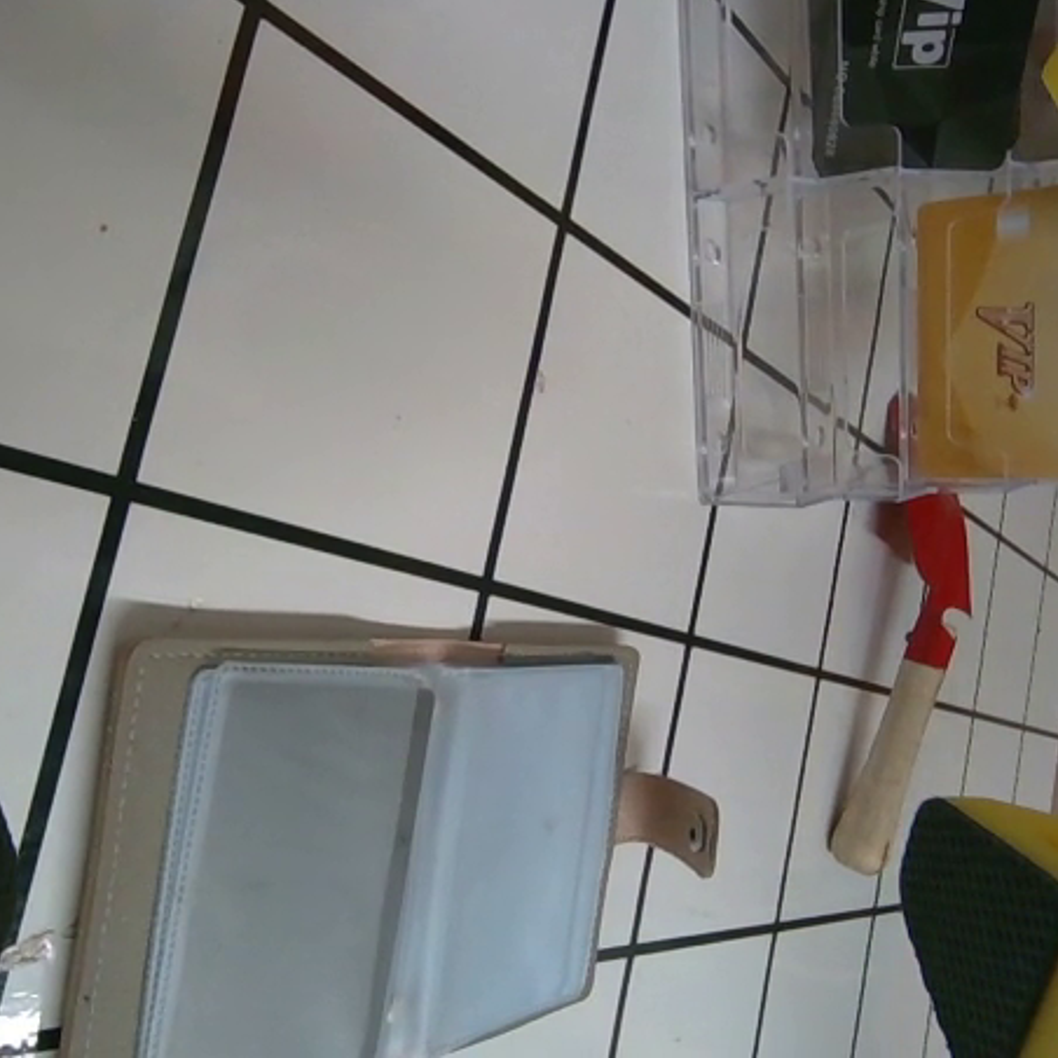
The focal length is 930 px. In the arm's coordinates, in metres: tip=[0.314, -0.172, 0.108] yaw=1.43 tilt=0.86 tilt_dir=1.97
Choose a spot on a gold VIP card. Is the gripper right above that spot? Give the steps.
Gold VIP card: at (1019, 272)
Going straight down, the gripper lands at: (62, 672)
Error right in the image ~ 0.257 m
Error up in the image ~ 0.092 m
Image right, in the arm's axes = (cos(yaw), sin(yaw)) = (cos(1.43), sin(1.43)) = (0.140, 0.990)
Image up, in the arm's axes = (-sin(yaw), cos(yaw)) = (-0.990, 0.140)
Move = error right * image right + error up * image up = 0.257 * (0.140, 0.990) + 0.092 * (-0.990, 0.140) = (-0.055, 0.267) m
New position = tip + move = (0.314, -0.172) + (-0.055, 0.267) = (0.259, 0.095) m
Length of the move = sqrt((-0.055)**2 + 0.267**2) = 0.273 m
Lined up (within 0.02 m)? 0.273 >= 0.02, so no
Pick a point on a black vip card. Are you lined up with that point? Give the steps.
Black vip card: at (921, 17)
Going straight down, the gripper lands at: (62, 672)
Error right in the image ~ 0.221 m
Error up in the image ~ 0.163 m
Image right, in the arm's axes = (cos(yaw), sin(yaw)) = (cos(1.43), sin(1.43)) = (0.140, 0.990)
Image up, in the arm's axes = (-sin(yaw), cos(yaw)) = (-0.990, 0.140)
Move = error right * image right + error up * image up = 0.221 * (0.140, 0.990) + 0.163 * (-0.990, 0.140) = (-0.130, 0.242) m
New position = tip + move = (0.314, -0.172) + (-0.130, 0.242) = (0.184, 0.070) m
Length of the move = sqrt((-0.130)**2 + 0.242**2) = 0.275 m
Lined up (within 0.02 m)? 0.275 >= 0.02, so no
